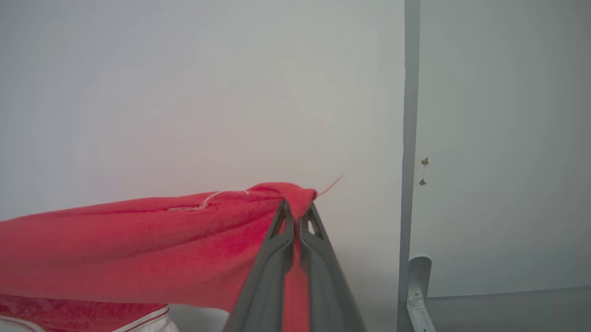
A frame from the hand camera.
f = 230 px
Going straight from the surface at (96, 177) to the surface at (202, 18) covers 0.304 meters.
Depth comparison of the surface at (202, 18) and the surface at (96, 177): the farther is the surface at (96, 177).
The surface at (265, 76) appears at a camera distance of 0.328 meters.
